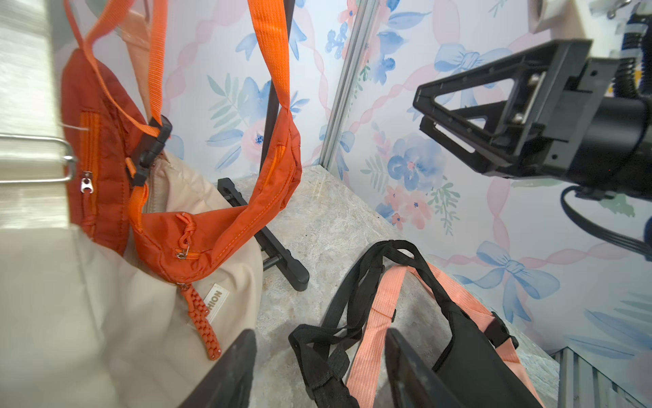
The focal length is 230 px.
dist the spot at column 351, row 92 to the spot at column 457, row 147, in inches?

about 23 in

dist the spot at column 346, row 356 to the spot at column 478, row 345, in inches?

about 7 in

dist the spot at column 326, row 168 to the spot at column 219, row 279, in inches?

about 22 in

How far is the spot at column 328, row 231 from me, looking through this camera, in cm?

about 53 cm

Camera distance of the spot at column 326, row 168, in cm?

about 82 cm

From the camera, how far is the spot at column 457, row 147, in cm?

about 18 cm

